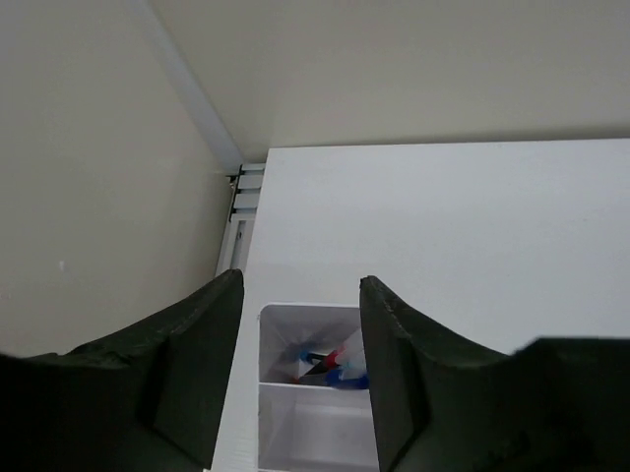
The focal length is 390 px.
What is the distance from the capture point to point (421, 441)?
0.218ft

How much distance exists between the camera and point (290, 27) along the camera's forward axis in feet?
1.146

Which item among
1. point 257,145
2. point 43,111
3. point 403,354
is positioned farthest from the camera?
point 257,145

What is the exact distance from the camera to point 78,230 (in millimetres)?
268

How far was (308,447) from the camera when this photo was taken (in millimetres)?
322

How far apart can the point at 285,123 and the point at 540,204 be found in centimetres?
29.4

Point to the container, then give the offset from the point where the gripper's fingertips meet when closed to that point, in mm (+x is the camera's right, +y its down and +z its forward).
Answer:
(294, 423), offset (-11, 141, 180)

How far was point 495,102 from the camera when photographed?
401 mm

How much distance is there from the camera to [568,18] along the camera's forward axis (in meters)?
0.317

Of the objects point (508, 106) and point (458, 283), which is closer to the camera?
point (458, 283)

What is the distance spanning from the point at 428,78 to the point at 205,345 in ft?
1.203

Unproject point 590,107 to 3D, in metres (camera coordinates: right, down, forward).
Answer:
(0.284, -0.136, 0.395)

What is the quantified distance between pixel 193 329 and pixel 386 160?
1.303 ft

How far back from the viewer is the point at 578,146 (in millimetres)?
425

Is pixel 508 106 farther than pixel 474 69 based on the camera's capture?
Yes

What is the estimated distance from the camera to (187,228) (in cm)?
41.7

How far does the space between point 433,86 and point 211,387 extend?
37.6 centimetres

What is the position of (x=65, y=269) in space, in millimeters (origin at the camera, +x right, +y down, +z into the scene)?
(-168, 20, 258)
